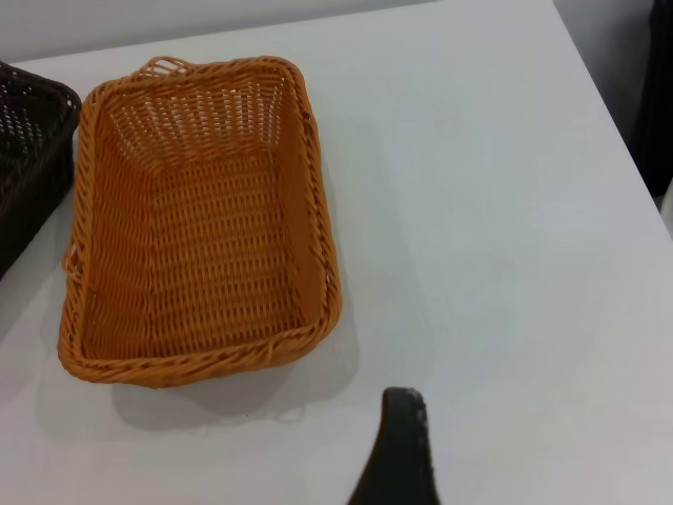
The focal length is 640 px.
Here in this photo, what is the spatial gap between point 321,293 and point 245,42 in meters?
0.339

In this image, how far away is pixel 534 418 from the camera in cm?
43.1

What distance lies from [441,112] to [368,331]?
0.751 ft

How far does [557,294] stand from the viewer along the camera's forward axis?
1.567 ft

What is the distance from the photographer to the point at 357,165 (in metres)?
0.557

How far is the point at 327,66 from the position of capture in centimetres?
62.5

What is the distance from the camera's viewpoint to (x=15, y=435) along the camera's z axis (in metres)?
0.462

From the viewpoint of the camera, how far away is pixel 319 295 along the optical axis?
435mm

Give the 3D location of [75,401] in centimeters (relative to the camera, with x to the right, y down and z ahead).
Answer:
(-18.7, 10.5, 47.2)

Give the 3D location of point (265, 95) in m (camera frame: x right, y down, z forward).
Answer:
(-0.057, -0.143, 0.563)

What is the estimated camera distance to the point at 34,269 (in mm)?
540

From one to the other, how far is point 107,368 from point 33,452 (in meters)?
0.100

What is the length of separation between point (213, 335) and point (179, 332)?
0.027 m

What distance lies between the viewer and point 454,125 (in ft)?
1.879

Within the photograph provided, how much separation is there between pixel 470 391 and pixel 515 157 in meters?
0.216

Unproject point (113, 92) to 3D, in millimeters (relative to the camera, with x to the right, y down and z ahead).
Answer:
(-183, -140, 542)

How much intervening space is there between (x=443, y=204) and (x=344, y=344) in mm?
148

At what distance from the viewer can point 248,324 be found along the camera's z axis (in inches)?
19.55
